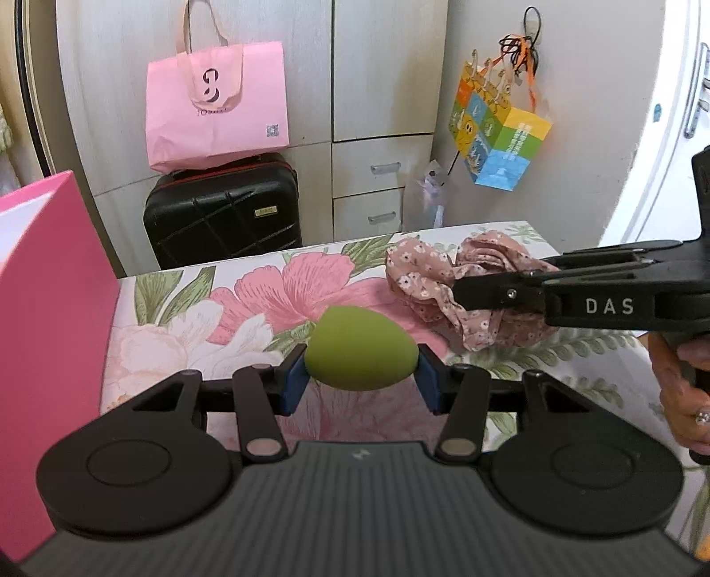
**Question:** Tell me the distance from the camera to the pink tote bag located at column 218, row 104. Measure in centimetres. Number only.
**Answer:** 57.1

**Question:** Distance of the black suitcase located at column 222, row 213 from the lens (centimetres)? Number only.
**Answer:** 62.4

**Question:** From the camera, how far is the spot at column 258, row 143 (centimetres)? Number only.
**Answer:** 62.2

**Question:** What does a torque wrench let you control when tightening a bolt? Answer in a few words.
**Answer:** How tightly it is turned

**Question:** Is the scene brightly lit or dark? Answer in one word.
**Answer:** Bright

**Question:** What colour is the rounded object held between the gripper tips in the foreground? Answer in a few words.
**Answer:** Olive green

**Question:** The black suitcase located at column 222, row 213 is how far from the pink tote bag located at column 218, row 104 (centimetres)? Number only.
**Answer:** 23.1

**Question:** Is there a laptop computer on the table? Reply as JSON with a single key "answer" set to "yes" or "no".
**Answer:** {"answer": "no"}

